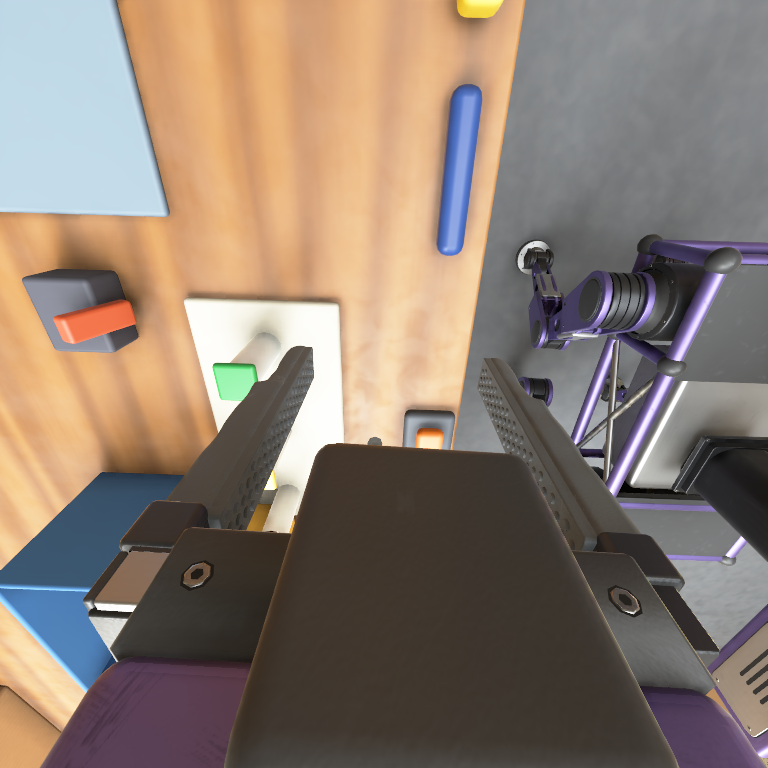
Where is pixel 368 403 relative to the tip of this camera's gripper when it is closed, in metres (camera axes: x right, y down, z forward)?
(-0.022, 0.027, 0.170)

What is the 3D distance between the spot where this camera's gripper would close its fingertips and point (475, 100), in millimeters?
176

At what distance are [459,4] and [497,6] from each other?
20 mm

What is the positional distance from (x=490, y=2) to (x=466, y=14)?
0.052 ft

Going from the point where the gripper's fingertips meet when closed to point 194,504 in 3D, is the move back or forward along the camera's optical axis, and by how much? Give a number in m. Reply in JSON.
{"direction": "back", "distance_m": 0.093}

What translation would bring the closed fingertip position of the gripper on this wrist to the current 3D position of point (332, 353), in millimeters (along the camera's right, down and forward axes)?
(-52, -19, 136)

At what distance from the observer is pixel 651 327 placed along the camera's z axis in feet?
1.74

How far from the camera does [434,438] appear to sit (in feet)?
1.07

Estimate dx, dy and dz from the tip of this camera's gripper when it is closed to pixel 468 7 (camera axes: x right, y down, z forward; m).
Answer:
(0.039, -0.193, 0.016)

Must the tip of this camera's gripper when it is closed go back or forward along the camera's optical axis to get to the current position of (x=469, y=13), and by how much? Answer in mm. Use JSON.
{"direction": "forward", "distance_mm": 21}

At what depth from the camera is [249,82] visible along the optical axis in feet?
0.72

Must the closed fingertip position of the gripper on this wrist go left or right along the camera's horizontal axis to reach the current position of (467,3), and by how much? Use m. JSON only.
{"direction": "right", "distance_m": 0.038}

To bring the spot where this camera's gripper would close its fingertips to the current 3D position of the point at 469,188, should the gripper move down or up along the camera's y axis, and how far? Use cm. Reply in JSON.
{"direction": "up", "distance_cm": 12.5}

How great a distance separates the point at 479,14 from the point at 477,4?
11mm

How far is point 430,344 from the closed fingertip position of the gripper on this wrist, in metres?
0.14

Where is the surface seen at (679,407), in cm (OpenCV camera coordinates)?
(49.0, 3.9, 57.1)

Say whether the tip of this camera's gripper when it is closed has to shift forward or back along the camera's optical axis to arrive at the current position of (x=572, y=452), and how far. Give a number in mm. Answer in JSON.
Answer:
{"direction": "back", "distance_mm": 65}

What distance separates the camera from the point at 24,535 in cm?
45.3

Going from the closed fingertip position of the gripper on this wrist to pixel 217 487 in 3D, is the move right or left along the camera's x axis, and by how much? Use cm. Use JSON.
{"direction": "left", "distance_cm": 4.6}

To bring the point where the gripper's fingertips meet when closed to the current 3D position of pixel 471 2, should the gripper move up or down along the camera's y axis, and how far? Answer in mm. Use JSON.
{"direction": "up", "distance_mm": 192}
